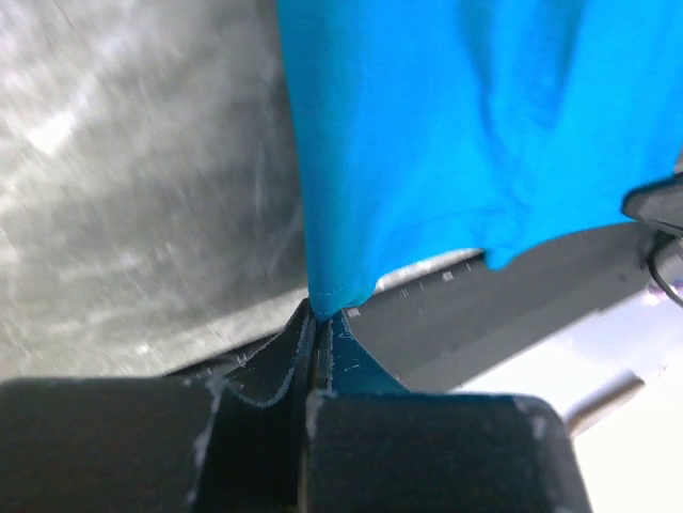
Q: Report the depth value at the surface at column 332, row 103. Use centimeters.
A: Depth: 11.4 centimeters.
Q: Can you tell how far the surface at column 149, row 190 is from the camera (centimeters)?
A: About 11.1 centimeters.
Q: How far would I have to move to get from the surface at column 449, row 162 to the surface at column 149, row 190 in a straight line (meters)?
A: I'd say 0.102 meters.
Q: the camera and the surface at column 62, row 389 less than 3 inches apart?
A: yes
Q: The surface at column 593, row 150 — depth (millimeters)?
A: Estimated at 188 millimeters.
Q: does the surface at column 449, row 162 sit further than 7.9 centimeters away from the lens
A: yes
